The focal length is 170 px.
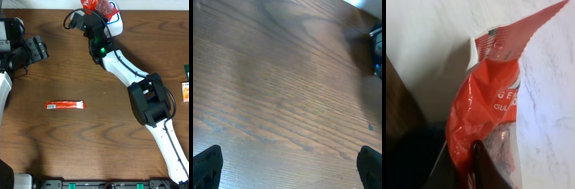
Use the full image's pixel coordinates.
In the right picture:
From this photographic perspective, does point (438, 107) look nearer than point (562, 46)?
No

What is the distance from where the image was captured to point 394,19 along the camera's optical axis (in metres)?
0.170

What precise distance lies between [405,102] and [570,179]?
0.778 feet

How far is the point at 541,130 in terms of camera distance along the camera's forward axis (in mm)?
208

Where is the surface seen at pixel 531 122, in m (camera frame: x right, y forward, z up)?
(0.058, 0.205, -0.032)

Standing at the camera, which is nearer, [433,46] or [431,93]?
[433,46]

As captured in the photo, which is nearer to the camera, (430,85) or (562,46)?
(562,46)

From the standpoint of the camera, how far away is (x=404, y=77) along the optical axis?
0.205 m

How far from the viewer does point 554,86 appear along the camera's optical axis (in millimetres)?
178

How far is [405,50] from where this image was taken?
0.186 m

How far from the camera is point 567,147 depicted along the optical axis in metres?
0.213

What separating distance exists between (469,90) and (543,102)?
0.127m

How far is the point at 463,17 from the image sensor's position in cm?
15.9

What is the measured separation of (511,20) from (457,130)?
0.383ft

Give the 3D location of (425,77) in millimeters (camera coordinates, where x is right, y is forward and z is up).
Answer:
(-66, 200, 21)

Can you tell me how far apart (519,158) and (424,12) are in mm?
213

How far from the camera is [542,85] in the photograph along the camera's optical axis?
18.0 cm

